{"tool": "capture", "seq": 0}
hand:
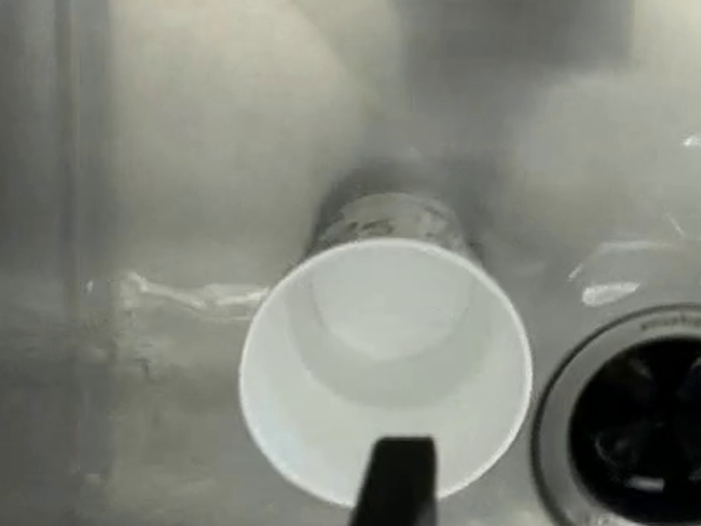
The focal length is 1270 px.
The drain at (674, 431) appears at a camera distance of 512mm.
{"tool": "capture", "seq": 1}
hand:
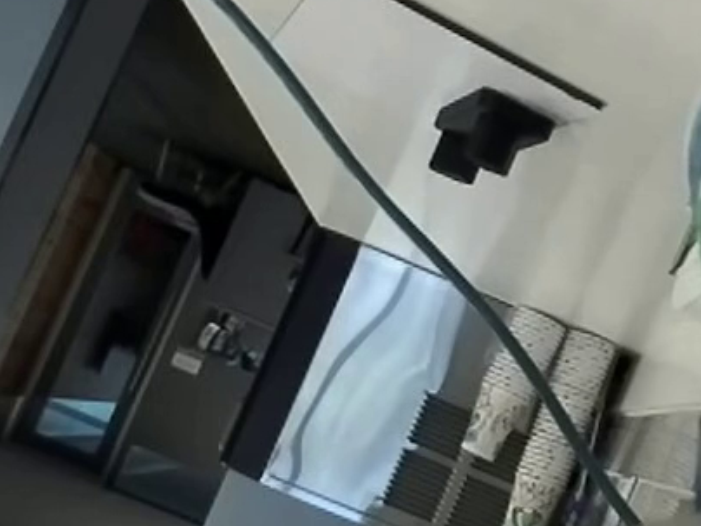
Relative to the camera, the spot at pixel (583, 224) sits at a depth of 1346mm.
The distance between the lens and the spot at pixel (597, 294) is 1799mm.
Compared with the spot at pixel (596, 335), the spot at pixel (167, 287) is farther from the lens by 5302mm.
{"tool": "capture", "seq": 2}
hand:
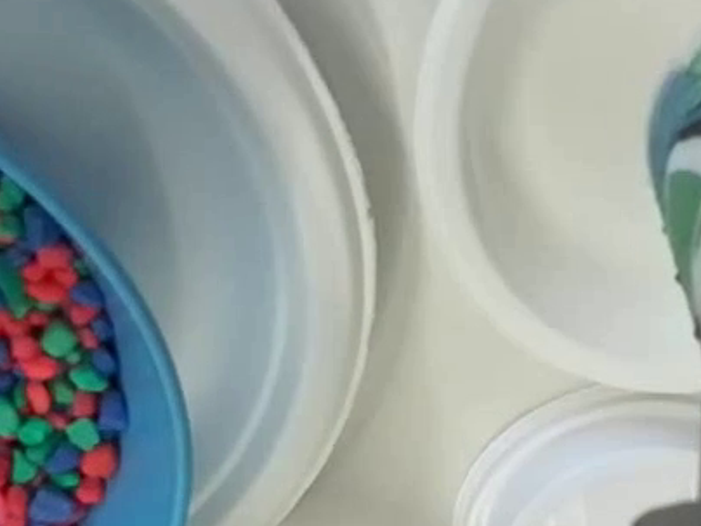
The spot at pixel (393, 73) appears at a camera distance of 280mm.
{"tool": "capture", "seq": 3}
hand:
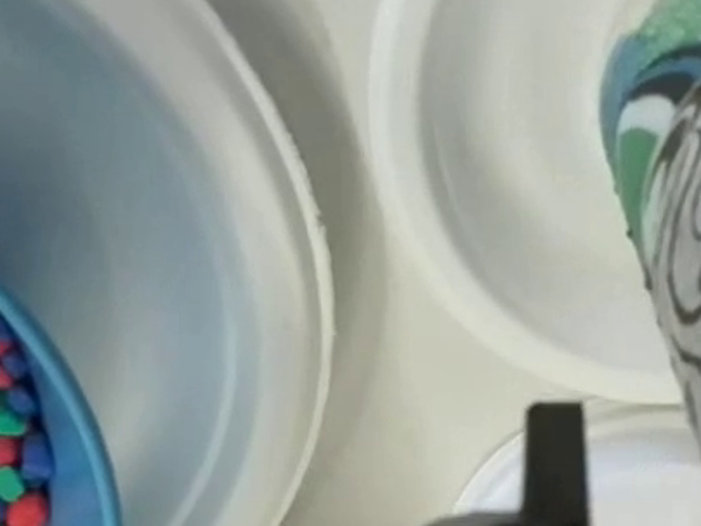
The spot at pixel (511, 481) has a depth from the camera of 301mm.
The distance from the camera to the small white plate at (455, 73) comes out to 254mm.
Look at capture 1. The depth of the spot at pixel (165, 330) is 7202mm.
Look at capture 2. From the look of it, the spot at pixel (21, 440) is 267mm from the camera.
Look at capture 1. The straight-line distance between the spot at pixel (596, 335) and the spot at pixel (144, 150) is 5667mm.
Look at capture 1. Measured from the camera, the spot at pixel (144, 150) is 7517mm away.
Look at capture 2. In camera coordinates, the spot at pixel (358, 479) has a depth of 341mm.
